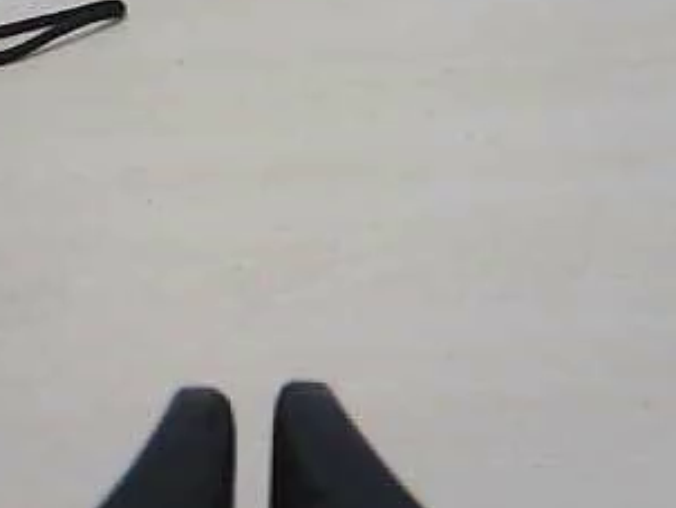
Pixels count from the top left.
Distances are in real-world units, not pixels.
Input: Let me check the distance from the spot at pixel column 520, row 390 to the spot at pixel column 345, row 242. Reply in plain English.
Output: Just about 0.106 m.
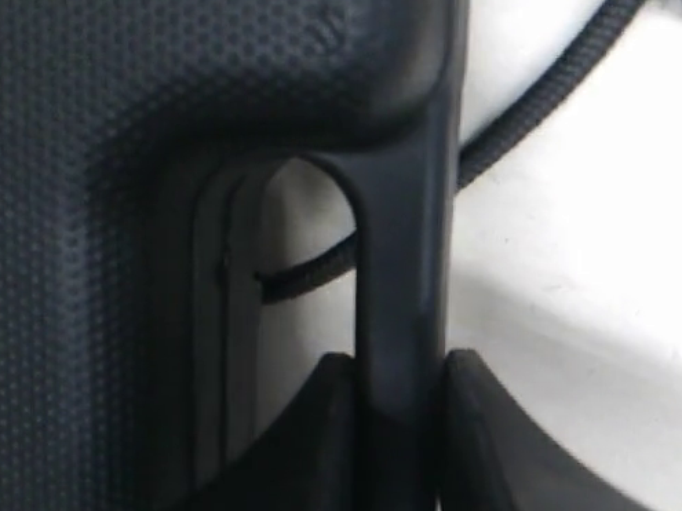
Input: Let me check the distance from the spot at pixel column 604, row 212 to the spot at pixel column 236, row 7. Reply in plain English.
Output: Just about 0.096 m.
